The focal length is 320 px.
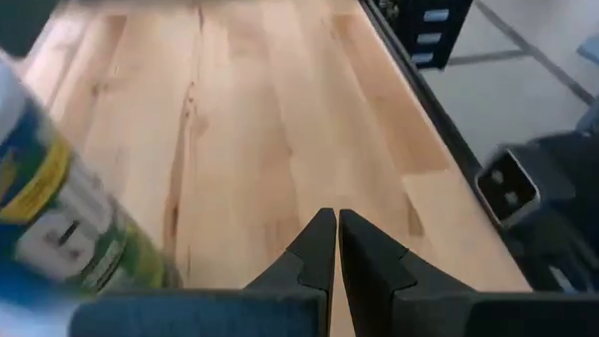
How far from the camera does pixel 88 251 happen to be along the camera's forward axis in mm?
133

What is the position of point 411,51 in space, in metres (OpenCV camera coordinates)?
(0.206, -0.214, 0.581)

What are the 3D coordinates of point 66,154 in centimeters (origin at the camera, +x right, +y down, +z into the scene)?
(-9.0, -0.5, 12.4)

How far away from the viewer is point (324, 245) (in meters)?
0.077

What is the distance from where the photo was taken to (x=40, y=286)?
0.120 metres

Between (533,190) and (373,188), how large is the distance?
111 mm

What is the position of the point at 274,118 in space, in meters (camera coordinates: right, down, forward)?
(-0.025, -0.050, 0.319)

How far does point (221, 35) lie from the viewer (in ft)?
1.359

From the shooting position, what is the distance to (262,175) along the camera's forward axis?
0.902 ft

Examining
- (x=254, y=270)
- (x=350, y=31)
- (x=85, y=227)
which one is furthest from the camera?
(x=350, y=31)

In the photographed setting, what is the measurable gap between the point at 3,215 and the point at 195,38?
0.360m

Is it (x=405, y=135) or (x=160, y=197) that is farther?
(x=405, y=135)

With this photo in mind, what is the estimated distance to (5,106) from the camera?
3.91 inches

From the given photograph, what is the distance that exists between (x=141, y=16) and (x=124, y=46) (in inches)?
3.08

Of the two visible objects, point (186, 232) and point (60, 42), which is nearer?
point (186, 232)

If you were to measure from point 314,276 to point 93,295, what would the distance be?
0.418 ft

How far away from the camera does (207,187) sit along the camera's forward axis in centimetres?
26.5

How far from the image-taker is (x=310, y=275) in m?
0.063

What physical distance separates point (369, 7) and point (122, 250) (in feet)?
1.544

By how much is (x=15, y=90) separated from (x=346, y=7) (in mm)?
458

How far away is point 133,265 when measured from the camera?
0.536 feet

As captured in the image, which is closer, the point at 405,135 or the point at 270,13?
the point at 405,135

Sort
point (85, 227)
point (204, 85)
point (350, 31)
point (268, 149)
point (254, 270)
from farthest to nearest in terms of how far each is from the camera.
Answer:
point (350, 31), point (204, 85), point (268, 149), point (254, 270), point (85, 227)
